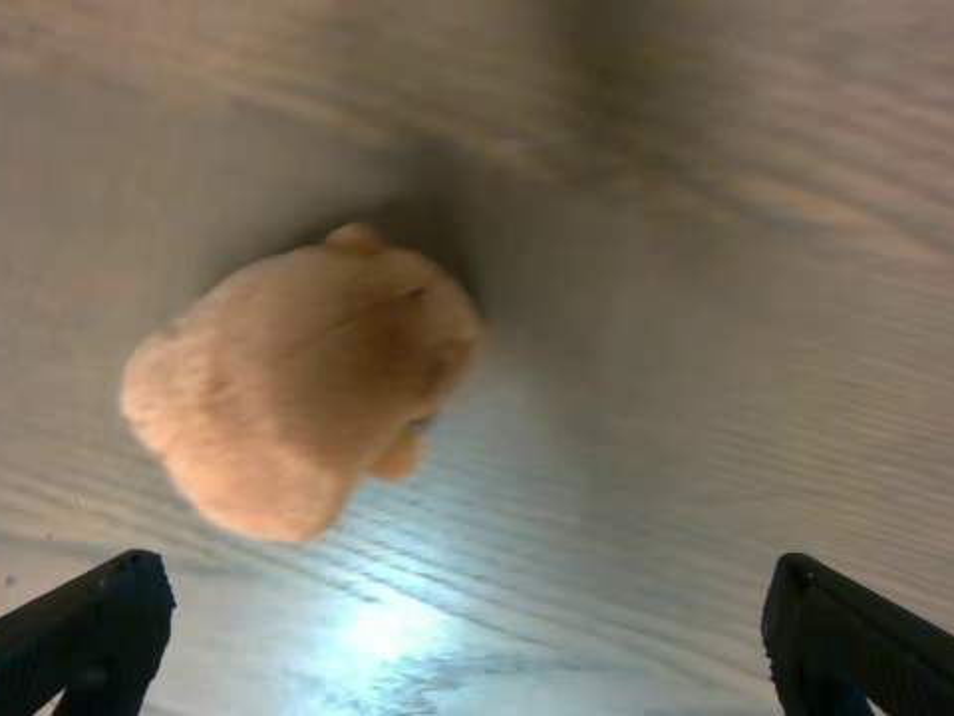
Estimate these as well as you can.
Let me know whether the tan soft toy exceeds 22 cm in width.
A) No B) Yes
A
